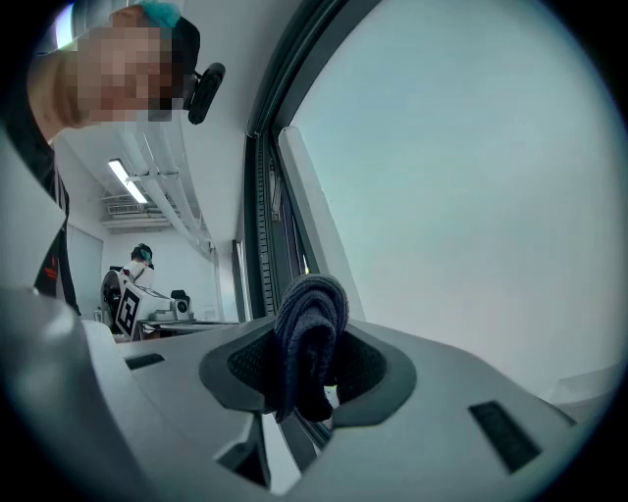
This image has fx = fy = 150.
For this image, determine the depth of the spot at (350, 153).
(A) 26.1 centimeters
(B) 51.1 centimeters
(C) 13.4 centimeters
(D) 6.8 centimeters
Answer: (A) 26.1 centimeters
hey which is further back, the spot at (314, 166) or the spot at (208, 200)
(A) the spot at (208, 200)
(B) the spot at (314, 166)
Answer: (A) the spot at (208, 200)
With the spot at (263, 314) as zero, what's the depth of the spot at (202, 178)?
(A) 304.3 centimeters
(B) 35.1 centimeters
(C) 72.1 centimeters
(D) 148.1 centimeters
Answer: (B) 35.1 centimeters
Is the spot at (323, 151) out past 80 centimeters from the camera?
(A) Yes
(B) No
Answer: (B) No
